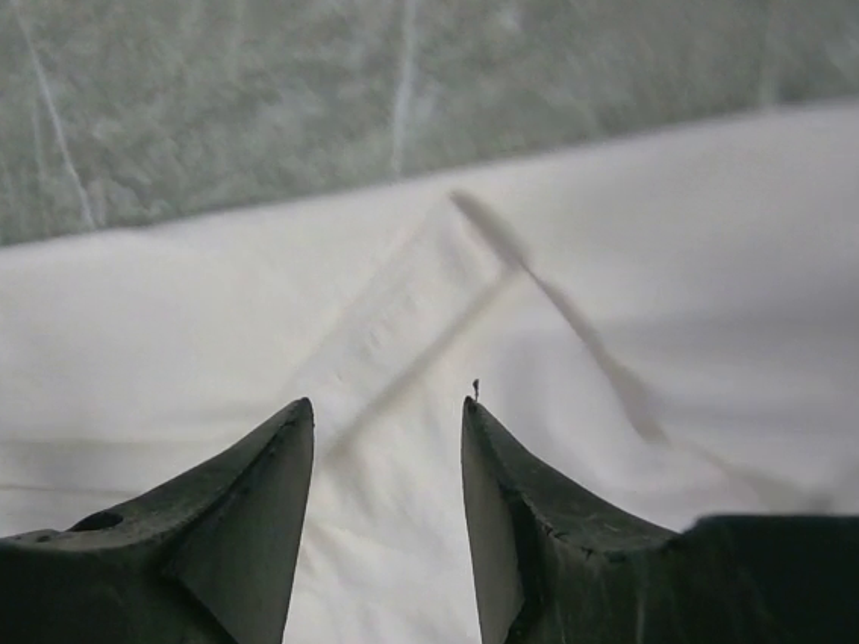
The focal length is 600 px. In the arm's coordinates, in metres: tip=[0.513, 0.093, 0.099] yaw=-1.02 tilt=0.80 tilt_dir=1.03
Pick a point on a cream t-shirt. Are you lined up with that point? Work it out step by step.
Cream t-shirt: at (137, 346)
Where the gripper would land if lowered vertically: (485, 356)
Error right in the picture ≈ -0.180 m
Error up in the picture ≈ -0.010 m
Picture right, in the arm's axes = (cos(yaw), sin(yaw)) = (cos(-1.02), sin(-1.02)) = (0.523, -0.852)
Picture up, in the arm's axes = (-sin(yaw), cos(yaw)) = (0.852, 0.523)
Move = error right · picture right + error up · picture up = -0.180 · (0.523, -0.852) + (-0.010) · (0.852, 0.523) = (-0.103, 0.148) m
Target = tip + move = (0.513, 0.093) + (-0.103, 0.148) = (0.410, 0.241) m
Distance to move = √((-0.103)² + 0.148²) = 0.180 m
Lined up (within 0.02 m)? 0.180 ≥ 0.02, so no
